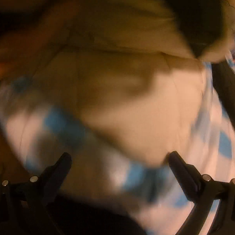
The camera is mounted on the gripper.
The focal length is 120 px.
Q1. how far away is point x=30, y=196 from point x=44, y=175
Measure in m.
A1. approx. 0.025 meters

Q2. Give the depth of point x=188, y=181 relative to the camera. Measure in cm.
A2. approx. 7.0 centimeters

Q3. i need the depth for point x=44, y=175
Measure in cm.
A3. approx. 6.9 centimeters

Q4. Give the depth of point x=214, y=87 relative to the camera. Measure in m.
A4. approx. 0.270 meters

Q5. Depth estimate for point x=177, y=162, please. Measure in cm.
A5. approx. 9.5 centimeters

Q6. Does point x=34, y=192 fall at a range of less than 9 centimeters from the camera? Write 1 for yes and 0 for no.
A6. 1

